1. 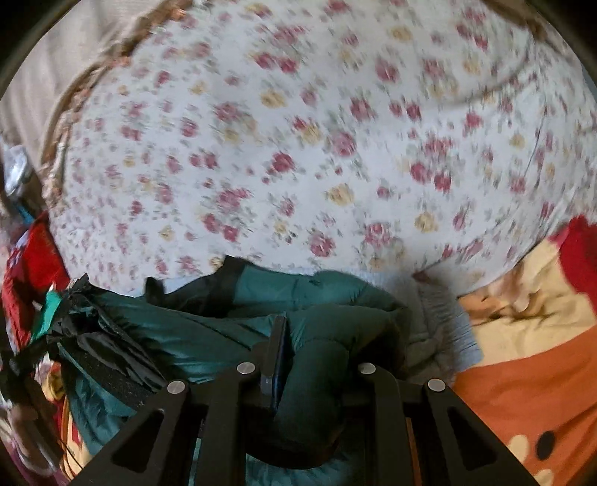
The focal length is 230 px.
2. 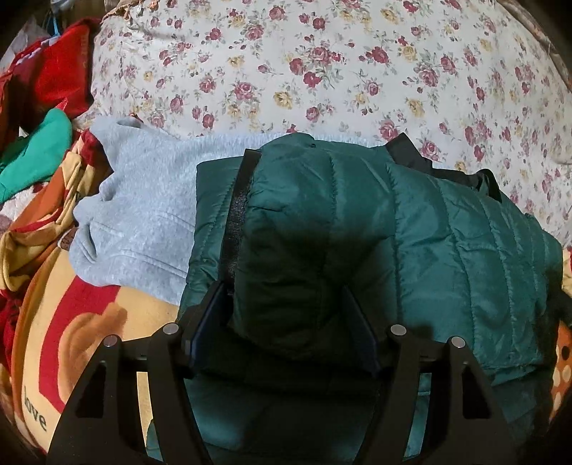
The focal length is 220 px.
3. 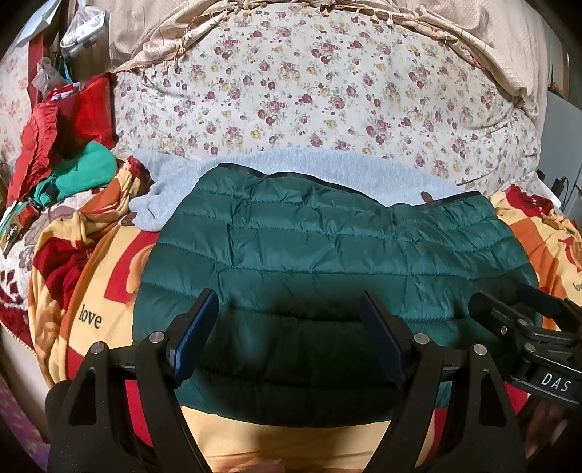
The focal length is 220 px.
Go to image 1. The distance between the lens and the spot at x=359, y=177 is 23.8 centimetres.
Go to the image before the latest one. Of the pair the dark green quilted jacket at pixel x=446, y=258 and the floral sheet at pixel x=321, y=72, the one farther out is the floral sheet.
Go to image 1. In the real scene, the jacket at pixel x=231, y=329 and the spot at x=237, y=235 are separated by 14.0 centimetres, point to point.
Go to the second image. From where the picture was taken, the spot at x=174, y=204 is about 18.6 centimetres away.
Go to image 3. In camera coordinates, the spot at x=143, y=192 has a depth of 45.0 centimetres.
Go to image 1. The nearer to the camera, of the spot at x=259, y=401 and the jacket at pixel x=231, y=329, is the spot at x=259, y=401.
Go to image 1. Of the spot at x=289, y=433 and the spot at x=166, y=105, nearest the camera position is the spot at x=289, y=433.
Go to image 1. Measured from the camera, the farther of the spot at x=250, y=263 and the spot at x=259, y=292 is the spot at x=250, y=263.
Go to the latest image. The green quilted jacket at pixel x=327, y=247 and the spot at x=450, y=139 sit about 57.3 centimetres from each other.
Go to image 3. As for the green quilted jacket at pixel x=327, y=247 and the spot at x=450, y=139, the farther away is the spot at x=450, y=139.
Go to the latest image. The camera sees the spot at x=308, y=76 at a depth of 43.9 centimetres.
